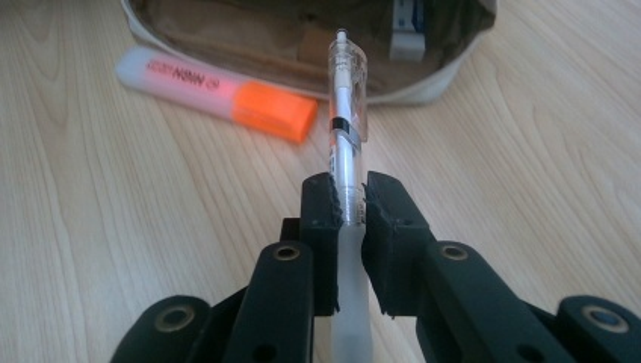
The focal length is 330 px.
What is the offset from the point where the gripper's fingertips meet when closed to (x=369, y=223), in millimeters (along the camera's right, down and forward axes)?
(4, 4, -26)

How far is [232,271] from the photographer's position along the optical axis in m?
0.150

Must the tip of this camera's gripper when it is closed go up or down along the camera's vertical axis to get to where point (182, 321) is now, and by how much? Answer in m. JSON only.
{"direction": "down", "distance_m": 0.017}

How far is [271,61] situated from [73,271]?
0.474 ft

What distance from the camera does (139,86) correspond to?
0.186m

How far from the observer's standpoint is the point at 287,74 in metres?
0.182

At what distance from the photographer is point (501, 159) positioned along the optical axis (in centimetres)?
16.3

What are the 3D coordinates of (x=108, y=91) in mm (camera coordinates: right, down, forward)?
(-128, -54, 197)

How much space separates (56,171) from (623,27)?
1.086ft

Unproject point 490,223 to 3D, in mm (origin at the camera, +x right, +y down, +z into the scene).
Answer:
(79, 19, 151)

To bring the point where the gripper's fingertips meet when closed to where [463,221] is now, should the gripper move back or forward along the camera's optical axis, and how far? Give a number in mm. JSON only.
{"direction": "forward", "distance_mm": 40}

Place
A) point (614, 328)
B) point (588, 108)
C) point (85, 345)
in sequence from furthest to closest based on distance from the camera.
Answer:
point (588, 108), point (85, 345), point (614, 328)

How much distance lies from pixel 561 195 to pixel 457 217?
0.051 m

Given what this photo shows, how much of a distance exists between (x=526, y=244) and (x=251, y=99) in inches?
5.88

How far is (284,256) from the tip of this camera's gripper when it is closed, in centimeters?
4.9

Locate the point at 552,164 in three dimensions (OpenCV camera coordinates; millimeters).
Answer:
(115, -8, 161)

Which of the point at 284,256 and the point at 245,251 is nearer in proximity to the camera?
the point at 284,256

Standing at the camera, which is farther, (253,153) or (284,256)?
(253,153)

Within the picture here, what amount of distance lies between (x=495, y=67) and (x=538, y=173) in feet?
0.219

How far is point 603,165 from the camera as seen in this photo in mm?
159

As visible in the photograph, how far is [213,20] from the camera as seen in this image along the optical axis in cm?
20.2

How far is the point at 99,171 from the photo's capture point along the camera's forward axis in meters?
0.176

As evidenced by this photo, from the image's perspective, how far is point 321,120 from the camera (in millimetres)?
179

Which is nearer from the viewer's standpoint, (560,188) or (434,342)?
(434,342)

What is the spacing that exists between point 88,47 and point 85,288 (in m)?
0.156

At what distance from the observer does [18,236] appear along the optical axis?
0.536 ft

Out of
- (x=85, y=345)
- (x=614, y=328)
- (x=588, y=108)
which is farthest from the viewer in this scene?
(x=588, y=108)
